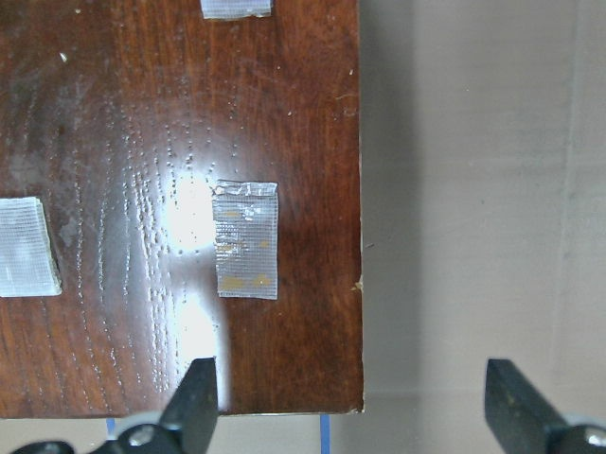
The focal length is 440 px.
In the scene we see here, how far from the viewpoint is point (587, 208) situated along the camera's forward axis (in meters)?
0.416

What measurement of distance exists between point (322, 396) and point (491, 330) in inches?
10.63

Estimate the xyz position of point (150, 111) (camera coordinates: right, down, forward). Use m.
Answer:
(-0.074, -0.056, 0.210)

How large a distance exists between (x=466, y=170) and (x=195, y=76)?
28.7 cm

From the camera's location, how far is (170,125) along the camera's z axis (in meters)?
0.211

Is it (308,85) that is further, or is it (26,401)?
(26,401)

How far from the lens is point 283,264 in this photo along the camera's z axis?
0.732 ft

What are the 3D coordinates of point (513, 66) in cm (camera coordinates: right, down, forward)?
(18.5, -14.4, 38.9)

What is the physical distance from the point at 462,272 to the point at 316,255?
0.257 m

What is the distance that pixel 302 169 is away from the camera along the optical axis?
8.38 inches

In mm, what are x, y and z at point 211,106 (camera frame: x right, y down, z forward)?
(-45, -58, 209)

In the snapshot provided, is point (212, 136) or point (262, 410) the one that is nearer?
point (212, 136)

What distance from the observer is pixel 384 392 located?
18.08 inches

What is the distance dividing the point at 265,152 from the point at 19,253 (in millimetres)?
137

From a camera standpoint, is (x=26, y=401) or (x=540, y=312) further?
(x=540, y=312)

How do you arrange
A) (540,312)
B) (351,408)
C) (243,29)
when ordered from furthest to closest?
(540,312), (351,408), (243,29)

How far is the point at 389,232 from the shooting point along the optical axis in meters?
0.424

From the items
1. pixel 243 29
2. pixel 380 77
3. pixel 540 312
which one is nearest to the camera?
pixel 243 29

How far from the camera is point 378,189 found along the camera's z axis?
0.416 m

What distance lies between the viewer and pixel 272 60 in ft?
0.667

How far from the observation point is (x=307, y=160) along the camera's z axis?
21.2cm

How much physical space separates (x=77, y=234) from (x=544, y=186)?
0.391 metres

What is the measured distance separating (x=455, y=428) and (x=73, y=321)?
40.1 cm
